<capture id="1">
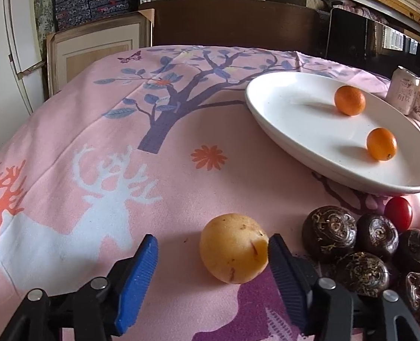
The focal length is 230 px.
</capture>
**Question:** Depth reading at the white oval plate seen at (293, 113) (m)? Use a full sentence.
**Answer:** The distance between the camera and the white oval plate seen at (293, 113) comes out to 0.271 m.

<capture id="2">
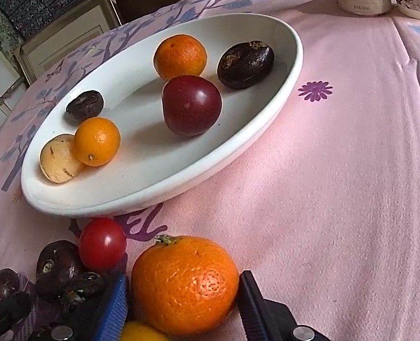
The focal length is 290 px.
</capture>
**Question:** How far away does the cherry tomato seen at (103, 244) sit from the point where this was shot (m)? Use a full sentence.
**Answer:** In this image, the depth of the cherry tomato seen at (103, 244) is roughly 0.147 m.

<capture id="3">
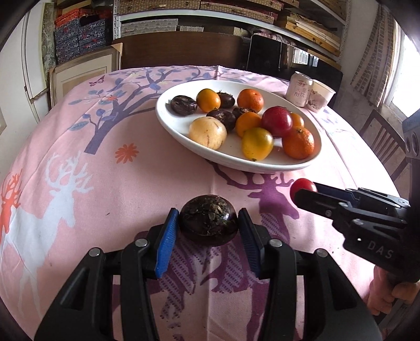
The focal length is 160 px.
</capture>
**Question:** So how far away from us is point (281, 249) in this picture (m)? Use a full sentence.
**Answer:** The camera is separated from point (281, 249) by 0.070 m.

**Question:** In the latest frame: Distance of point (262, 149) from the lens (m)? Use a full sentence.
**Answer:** The range from the camera to point (262, 149) is 0.163 m.

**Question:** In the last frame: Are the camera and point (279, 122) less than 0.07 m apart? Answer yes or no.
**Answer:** no

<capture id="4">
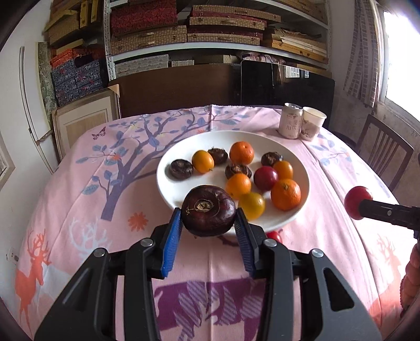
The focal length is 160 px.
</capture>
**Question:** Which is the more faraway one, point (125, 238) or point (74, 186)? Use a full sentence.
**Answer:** Of point (125, 238) and point (74, 186), the one with the larger depth is point (74, 186).

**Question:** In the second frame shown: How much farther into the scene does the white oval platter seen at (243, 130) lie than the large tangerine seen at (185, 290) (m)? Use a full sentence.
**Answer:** The white oval platter seen at (243, 130) sits deeper in the scene than the large tangerine seen at (185, 290), by 0.039 m.

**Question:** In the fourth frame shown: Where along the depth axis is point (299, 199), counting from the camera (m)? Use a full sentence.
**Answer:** The depth at point (299, 199) is 0.200 m.

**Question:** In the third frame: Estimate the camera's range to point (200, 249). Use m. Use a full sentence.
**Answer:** From where the picture was taken, point (200, 249) is about 0.121 m away.

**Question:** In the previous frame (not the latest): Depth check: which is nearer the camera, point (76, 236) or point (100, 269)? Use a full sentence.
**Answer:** The nearer to the camera, of point (76, 236) and point (100, 269), is point (100, 269).

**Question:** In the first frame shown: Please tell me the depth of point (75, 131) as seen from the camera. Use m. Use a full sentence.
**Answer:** The camera is separated from point (75, 131) by 0.235 m.

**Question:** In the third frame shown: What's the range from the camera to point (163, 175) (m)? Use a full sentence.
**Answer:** Seen from the camera, point (163, 175) lies at a depth of 0.164 m.

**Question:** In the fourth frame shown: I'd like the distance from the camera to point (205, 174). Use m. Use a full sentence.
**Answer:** The depth at point (205, 174) is 0.285 m.

